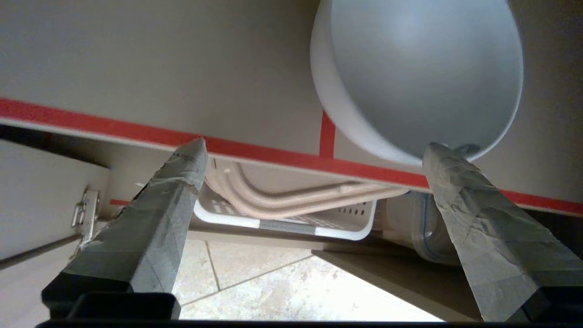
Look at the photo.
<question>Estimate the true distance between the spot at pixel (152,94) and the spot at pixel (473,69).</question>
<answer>About 176mm</answer>
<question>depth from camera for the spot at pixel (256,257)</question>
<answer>About 647mm</answer>
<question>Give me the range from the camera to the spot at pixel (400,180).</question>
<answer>About 202mm</answer>
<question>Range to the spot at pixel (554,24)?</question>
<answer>About 253mm</answer>
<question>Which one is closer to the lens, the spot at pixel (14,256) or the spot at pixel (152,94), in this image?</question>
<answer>The spot at pixel (152,94)</answer>
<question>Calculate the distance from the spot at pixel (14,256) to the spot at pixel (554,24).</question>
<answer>About 523mm</answer>
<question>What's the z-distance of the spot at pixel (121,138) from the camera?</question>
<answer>About 149mm</answer>
